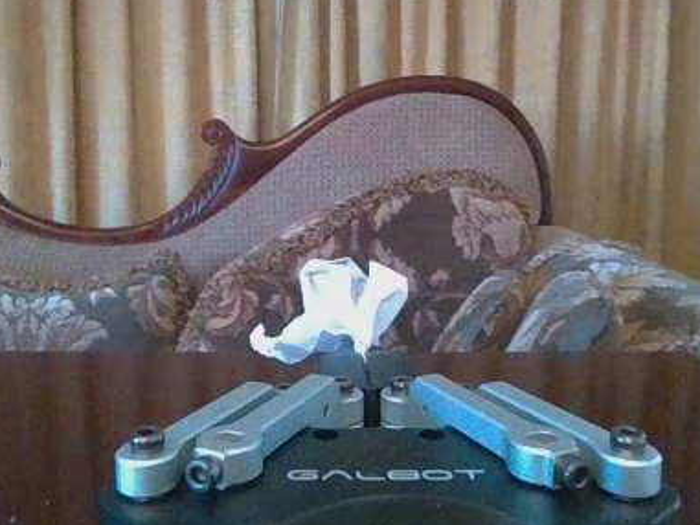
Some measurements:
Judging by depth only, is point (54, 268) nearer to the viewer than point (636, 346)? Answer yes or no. No
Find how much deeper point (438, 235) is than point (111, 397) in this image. ~0.99 m
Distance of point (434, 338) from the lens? ~1.45 m
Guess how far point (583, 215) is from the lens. ~2.37 m
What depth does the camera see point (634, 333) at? ~1.03 m
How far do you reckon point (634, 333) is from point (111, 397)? ~0.78 m
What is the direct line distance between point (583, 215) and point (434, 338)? ~1.14 m
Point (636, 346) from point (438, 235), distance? ~0.55 m
